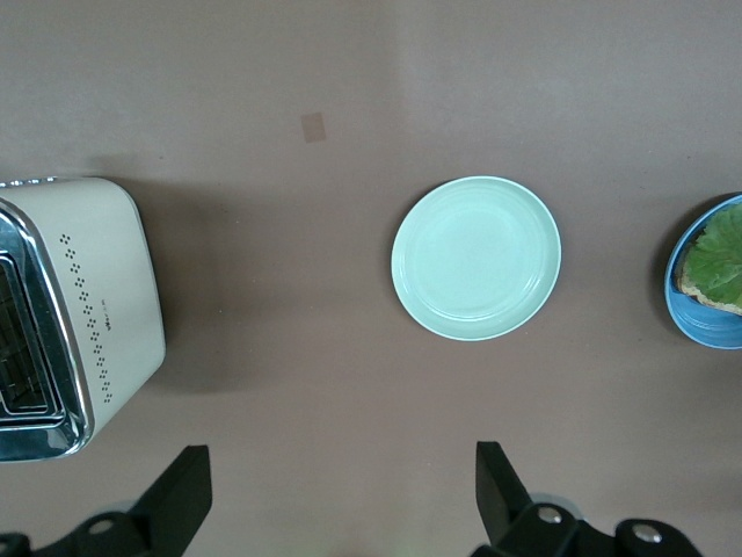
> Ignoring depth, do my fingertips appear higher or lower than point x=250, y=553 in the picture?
higher
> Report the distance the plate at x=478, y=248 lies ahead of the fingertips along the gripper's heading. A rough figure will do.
about 15 in
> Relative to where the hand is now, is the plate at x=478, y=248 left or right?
right
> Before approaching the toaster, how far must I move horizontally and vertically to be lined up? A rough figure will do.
10 in left; 0 in up
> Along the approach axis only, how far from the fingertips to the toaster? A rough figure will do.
about 9 in
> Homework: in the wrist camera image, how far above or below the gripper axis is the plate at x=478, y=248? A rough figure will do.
3 in up
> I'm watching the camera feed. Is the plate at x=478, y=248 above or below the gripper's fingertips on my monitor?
above
